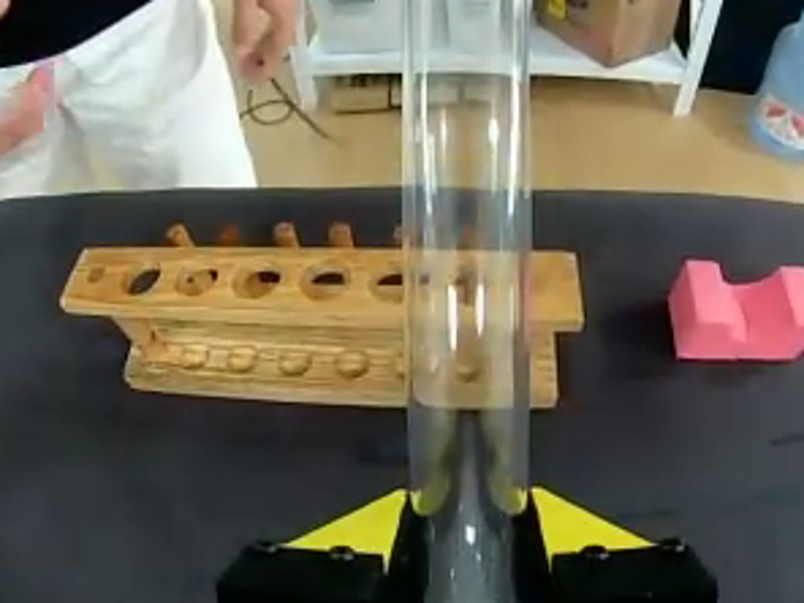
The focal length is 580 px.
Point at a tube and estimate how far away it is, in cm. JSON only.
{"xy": [463, 42], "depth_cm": 9.2}
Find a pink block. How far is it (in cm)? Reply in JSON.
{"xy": [723, 321], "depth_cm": 28.3}
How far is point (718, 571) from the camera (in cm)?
24.1
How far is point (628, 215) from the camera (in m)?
0.37
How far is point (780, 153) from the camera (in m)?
1.56
